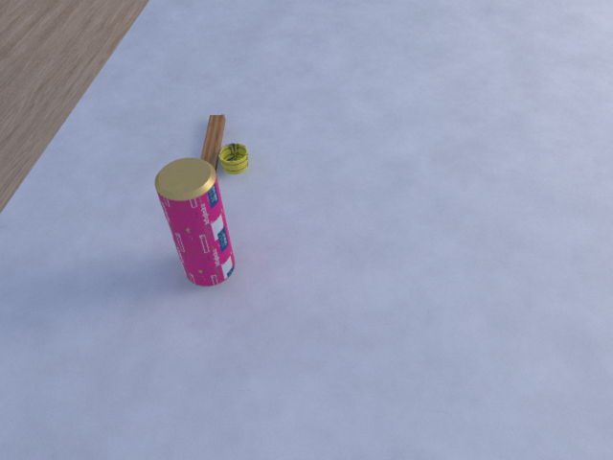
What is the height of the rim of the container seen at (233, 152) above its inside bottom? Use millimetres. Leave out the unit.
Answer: 20
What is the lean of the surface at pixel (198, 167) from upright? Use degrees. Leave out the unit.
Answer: 90
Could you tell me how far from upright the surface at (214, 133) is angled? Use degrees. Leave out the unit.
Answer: 90
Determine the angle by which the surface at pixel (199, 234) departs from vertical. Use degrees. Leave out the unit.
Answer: 0
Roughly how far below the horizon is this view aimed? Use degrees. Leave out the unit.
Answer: 49
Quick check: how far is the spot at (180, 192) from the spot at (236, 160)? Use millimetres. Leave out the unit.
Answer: 231
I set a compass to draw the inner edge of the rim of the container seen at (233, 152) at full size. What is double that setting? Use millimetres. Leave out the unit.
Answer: 33
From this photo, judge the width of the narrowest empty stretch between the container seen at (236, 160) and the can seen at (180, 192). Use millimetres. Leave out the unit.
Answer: 117
